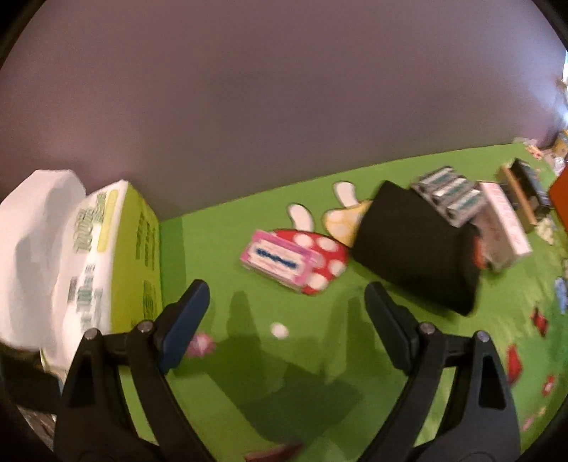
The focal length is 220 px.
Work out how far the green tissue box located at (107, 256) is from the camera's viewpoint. That's 9.7 cm.
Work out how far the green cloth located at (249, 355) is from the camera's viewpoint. That's 13.1 cm.
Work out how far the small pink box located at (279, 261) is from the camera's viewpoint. That's 15.5 cm.
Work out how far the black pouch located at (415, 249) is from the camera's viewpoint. That's 12.3 cm.
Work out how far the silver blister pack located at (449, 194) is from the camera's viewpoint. That's 12.2 cm.
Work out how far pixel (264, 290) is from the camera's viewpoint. That's 15.9 cm.
